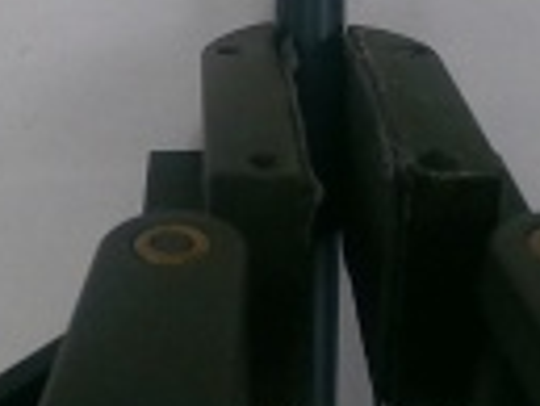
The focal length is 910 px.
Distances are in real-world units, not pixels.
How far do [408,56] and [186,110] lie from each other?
3.4 cm

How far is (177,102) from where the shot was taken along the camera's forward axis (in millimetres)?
115

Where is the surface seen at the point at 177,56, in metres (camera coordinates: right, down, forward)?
(-0.012, -0.019, 0.115)

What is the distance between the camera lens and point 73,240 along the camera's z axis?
115 mm

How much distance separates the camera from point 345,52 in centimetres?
9.6

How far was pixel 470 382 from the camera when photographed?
0.276 feet

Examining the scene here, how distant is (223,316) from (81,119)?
0.182 feet

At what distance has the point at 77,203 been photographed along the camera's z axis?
0.115 metres

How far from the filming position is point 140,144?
115 mm

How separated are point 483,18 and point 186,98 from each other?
0.133 feet

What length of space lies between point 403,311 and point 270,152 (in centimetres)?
1.8

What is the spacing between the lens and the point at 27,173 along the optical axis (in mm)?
113

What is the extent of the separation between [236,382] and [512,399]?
2.8 cm

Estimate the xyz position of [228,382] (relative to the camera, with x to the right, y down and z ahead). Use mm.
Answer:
(-3, 11, 59)

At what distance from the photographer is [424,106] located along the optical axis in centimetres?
8.5

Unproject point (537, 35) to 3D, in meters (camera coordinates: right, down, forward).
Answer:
(0.035, -0.022, 0.120)

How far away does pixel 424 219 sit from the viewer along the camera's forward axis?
7.8 cm
